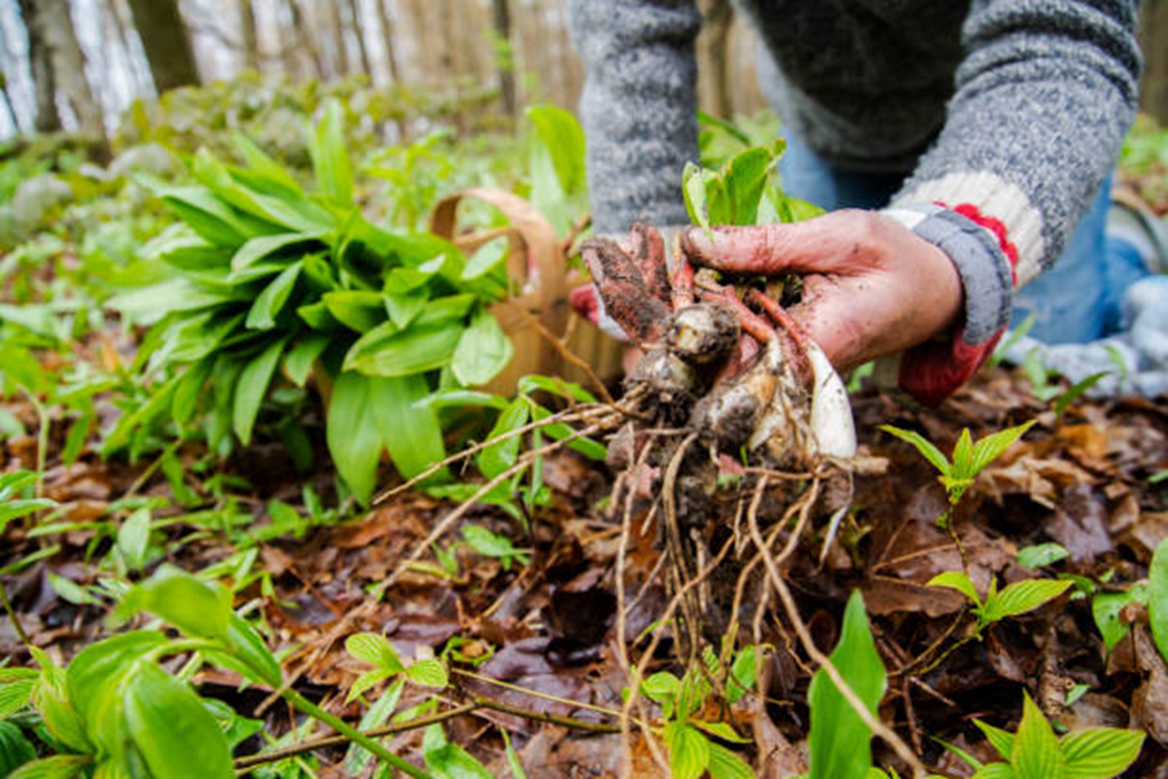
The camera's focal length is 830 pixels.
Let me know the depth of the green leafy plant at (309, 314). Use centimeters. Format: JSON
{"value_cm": 60.4}
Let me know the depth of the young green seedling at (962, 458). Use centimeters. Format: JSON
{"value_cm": 40.0}
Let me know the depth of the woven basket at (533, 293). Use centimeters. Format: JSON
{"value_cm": 66.6}
